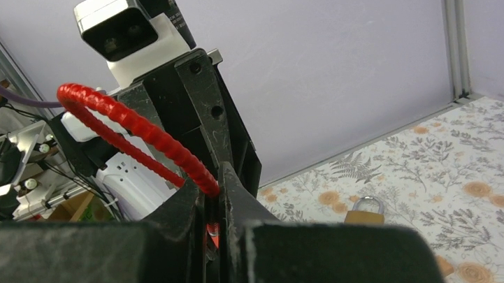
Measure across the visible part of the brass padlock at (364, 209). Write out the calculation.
Physical size ≈ 6.0 cm
Edges: (351, 209), (383, 209)
Size in pixels = 383 - 351 = 32 px
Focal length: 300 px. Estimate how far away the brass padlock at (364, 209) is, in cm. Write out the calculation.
Distance from the camera = focal length × physical size / size in pixels = 300 × 6.0 / 32 = 56.2 cm
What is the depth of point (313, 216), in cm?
65.8
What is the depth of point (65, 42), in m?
0.701
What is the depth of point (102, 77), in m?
0.741
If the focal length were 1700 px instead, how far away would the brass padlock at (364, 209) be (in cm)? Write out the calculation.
Distance from the camera = focal length × physical size / size in pixels = 1700 × 6.0 / 32 = 318.8 cm
